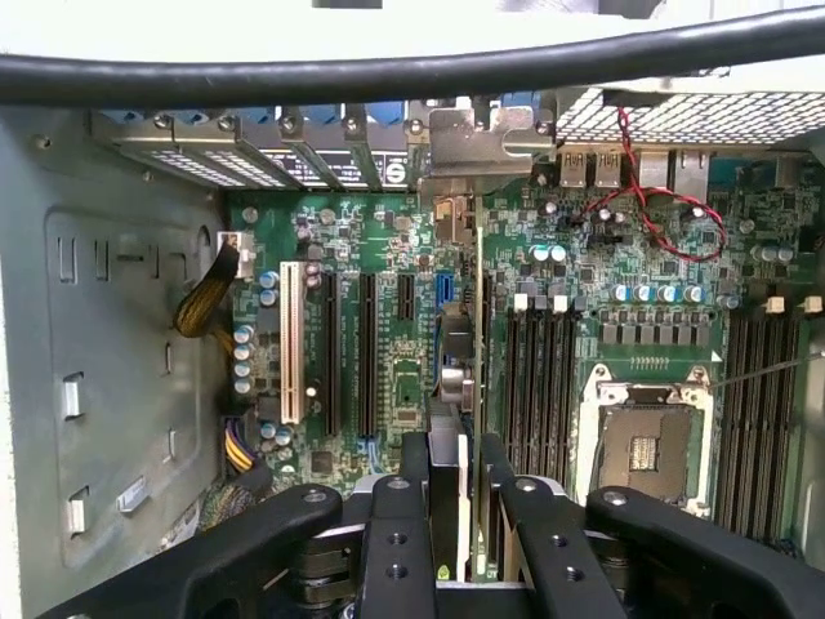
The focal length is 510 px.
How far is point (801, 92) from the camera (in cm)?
12.3
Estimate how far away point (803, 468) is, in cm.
28.5
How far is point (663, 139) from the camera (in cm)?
22.8
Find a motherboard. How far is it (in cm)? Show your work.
Pixel: (611, 334)
Opposite edges: (235, 336), (804, 348)
Span in pixels = sqrt((804 - 235)^2 + (348 - 336)^2) = 569 px
Physical span ≈ 31.4 cm
Depth = focal length * physical span / span in pixels = 510 * 31.4 / 569 = 28.1 cm
